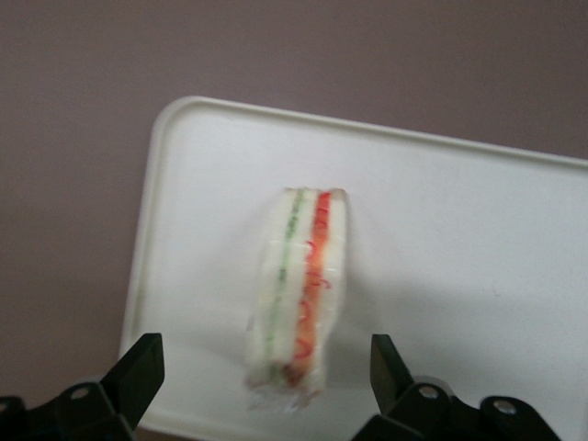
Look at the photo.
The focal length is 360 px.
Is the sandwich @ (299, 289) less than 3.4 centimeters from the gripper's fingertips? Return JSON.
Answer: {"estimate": false}
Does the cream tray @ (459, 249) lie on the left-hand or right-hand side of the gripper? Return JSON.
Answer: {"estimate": "right"}
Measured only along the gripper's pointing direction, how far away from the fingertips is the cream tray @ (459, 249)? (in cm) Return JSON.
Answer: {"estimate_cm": 11.2}
